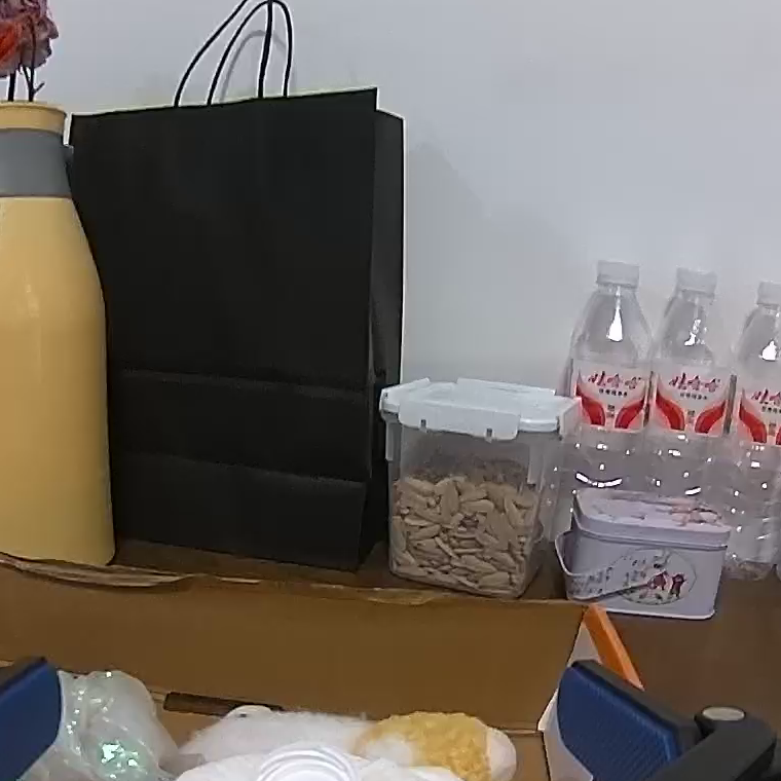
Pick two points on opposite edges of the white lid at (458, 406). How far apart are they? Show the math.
True span ≈ 12.7 cm
Opposite edges: (380, 398), (576, 420)
Span in the image = √((576 - 380)² + (420 - 398)²) = 197 px
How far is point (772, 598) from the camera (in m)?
0.487
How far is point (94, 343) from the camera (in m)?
0.466
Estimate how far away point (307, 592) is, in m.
0.330
